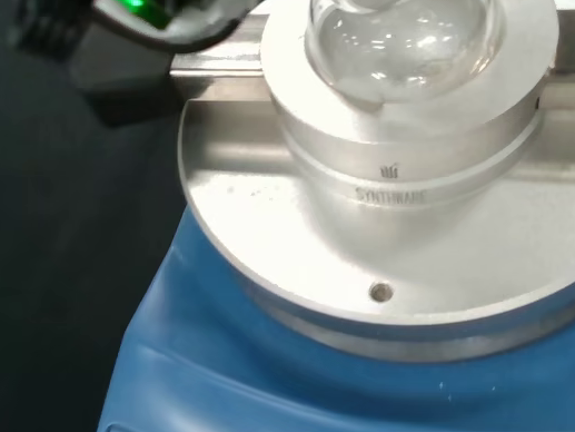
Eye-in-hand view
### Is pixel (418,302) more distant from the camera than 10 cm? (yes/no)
Yes.

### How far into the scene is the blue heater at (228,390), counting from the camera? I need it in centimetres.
Roughly 20.2 cm from the viewpoint.

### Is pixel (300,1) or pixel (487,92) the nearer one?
Looks like pixel (487,92).

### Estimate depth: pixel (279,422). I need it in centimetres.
The camera is 19.4 cm from pixel (279,422).

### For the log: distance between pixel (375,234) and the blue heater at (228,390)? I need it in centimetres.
roughly 6.4 cm

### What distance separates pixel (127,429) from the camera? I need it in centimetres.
That's 20.3 cm.

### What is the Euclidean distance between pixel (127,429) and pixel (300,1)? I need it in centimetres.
Best guess: 13.7 cm.

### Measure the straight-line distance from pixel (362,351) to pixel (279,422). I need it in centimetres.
I get 3.1 cm.

